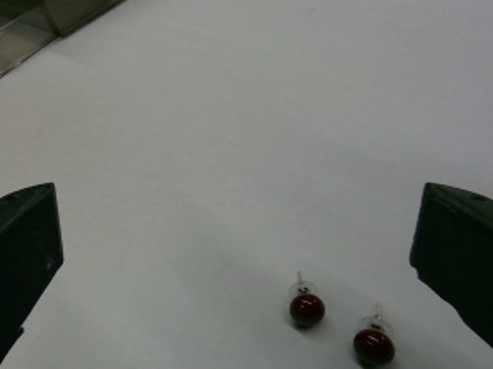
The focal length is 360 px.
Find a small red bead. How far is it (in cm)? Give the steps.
Position in the image: (374, 348)
Endpoints: (354, 347), (394, 347)
Apparent span = 394 − 354 = 40 px
Physical span ≈ 1.2 cm
Depth = focal length × physical span ÷ apparent span = 360 × 1.2 ÷ 40 = 10.8 cm
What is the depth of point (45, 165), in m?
0.207
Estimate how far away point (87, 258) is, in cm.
15.9
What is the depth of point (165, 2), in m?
0.330
